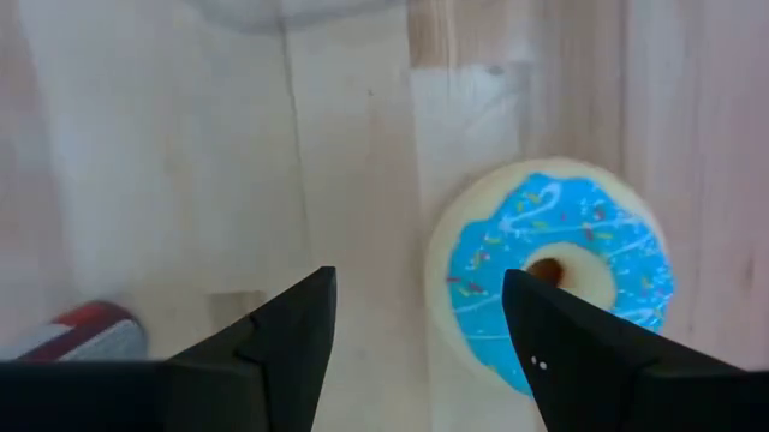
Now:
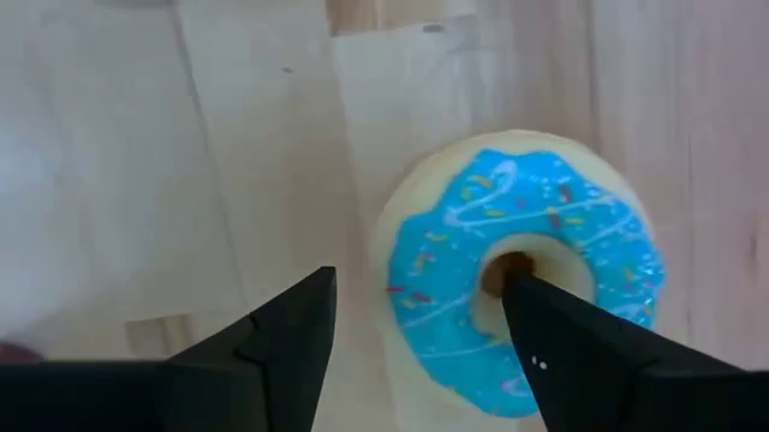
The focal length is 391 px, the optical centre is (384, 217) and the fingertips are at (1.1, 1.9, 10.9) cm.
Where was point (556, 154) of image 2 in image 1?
[593, 180]
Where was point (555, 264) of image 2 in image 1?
[584, 270]
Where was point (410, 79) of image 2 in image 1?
[472, 110]
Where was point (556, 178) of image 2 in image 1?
[592, 200]
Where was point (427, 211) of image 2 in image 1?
[487, 218]
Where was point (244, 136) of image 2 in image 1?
[329, 146]
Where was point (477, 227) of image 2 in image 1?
[526, 234]
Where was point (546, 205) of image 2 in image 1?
[582, 221]
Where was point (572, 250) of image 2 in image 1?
[600, 259]
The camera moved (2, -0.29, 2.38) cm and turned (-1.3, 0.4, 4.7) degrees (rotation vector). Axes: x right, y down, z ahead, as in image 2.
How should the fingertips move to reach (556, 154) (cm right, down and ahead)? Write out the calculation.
Match in image 1: (593, 180)
Lens distortion: small
Corrected for the turn = (593, 180) rotated by (1.3, -0.4, -4.7) degrees = (586, 154)
Disparity in x = 586 − 556 = 30 px
Pixels from centre = 586 − 384 = 202 px
Depth = (focal length × move right − pixels from centre × move ahead) ÷ disparity = (391 × 2 − 202 × 2.38) ÷ 30 = (782 − 480.76) ÷ 30 = 301.24 ÷ 30 = 10.0 cm
Right of the camera = (x − centre x) × depth ÷ focal length = (556 − 384) × 10.0 ÷ 391 = 4.4 cm
Down from the camera = (y − centre y) × depth ÷ focal length = (154 − 217) × 10.0 ÷ 391 = -1.6 cm
From the fingertips = (right, down, depth) − fingertips = (4.4, -1.6, 10.0) − (1.1, 1.9, 10.9) = (3.3, -3.5, -0.9) cm
Would the fingertips close on that exact spot? no
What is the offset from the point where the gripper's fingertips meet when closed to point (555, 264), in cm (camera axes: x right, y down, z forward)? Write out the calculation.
Match in image 1: (584, 270)
Lens distortion: small
Corrected for the turn = (584, 270) rotated by (1.3, -0.4, -4.7) degrees = (583, 244)
Disparity in x = 583 − 555 = 28 px
Pixels from centre = 583 − 384 = 199 px
Depth = (focal length × move right − pixels from centre × move ahead) ÷ disparity = (391 × 2 − 199 × 2.38) ÷ 28 = (782 − 473.62) ÷ 28 = 308.38 ÷ 28 = 11.0 cm
Right of the camera = (x − centre x) × depth ÷ focal length = (555 − 384) × 11.0 ÷ 391 = 4.8 cm
Down from the camera = (y − centre y) × depth ÷ focal length = (264 − 217) × 11.0 ÷ 391 = 1.3 cm
From the fingertips = (right, down, depth) − fingertips = (4.8, 1.3, 11.0) − (1.1, 1.9, 10.9) = (3.7, -0.6, 0.1) cm
Would the fingertips close on that exact spot? maybe
